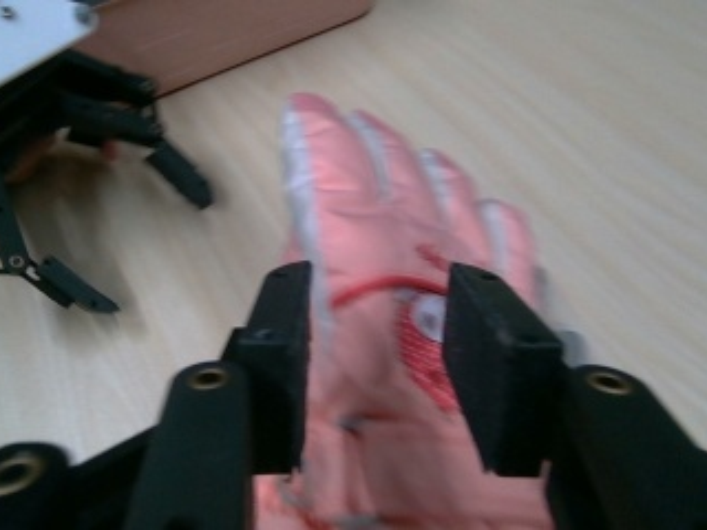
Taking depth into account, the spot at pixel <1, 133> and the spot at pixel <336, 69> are 21.3 centimeters apart.
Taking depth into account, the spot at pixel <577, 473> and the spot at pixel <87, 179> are 30.5 centimeters apart.
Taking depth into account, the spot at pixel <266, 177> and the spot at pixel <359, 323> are 15.6 centimeters apart.
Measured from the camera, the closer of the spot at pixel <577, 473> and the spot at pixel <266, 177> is the spot at pixel <577, 473>.
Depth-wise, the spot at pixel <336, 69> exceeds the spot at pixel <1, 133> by 13.7 centimeters.
